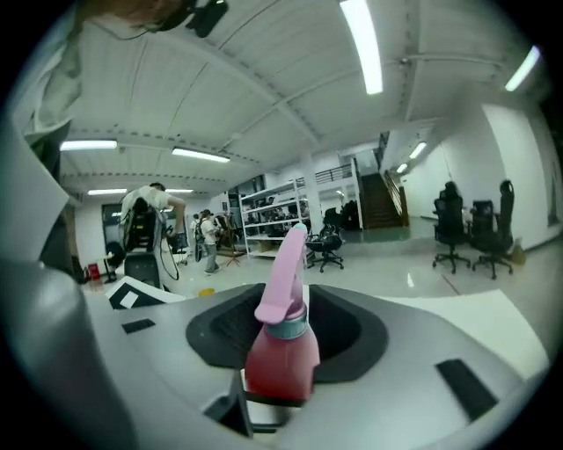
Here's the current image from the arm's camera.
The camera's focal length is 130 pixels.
1. Is distance camera to point (x=320, y=137) smaller than 20ft?
Yes
2. Is distance camera to point (x=309, y=144) smaller than 20ft?
Yes
3. Is distance camera to point (x=280, y=237) smaller than 5ft?
No
4. Give an estimate of the distance between point (x=320, y=137) and point (x=280, y=237). A rough figure will do.
Approximately 10ft.
